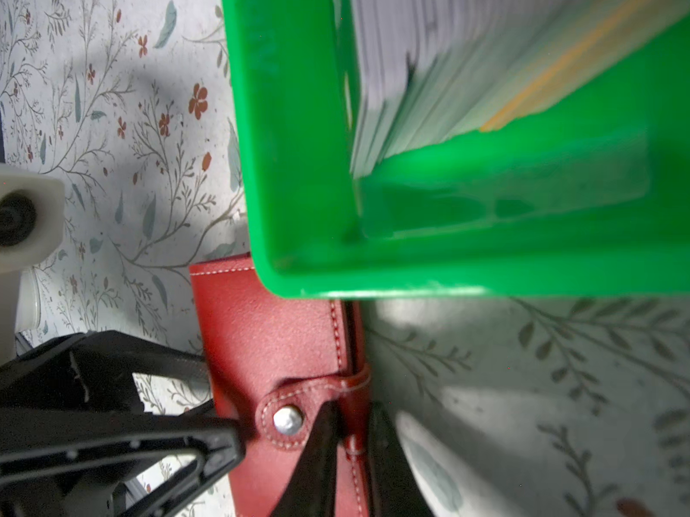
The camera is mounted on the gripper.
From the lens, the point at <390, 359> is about 0.103 m away.
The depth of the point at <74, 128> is 0.251 m.
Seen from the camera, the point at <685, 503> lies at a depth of 0.064 m.
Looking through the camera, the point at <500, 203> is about 0.077 m away.
